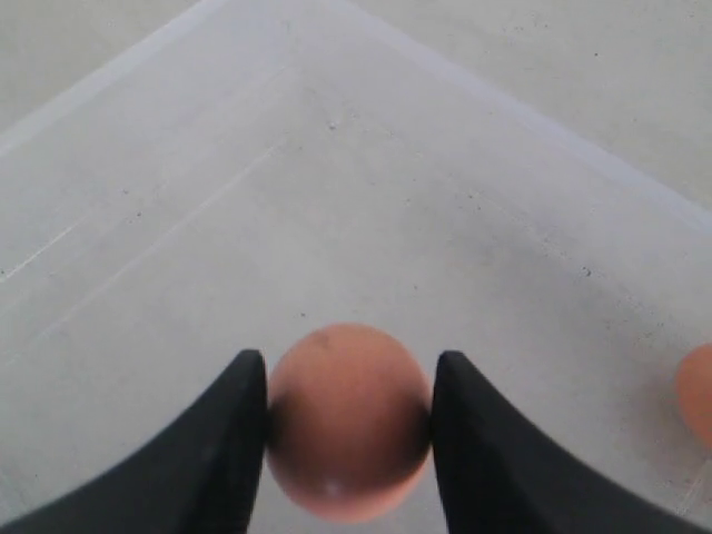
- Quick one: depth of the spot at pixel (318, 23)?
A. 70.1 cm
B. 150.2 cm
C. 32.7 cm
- C. 32.7 cm
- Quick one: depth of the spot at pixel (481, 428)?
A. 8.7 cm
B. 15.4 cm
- A. 8.7 cm
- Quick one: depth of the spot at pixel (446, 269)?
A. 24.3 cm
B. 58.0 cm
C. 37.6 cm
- A. 24.3 cm
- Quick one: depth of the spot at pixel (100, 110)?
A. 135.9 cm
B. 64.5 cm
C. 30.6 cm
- C. 30.6 cm
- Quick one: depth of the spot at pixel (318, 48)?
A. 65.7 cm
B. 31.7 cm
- B. 31.7 cm
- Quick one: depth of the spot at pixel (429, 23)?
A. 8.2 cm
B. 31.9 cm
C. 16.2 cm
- B. 31.9 cm
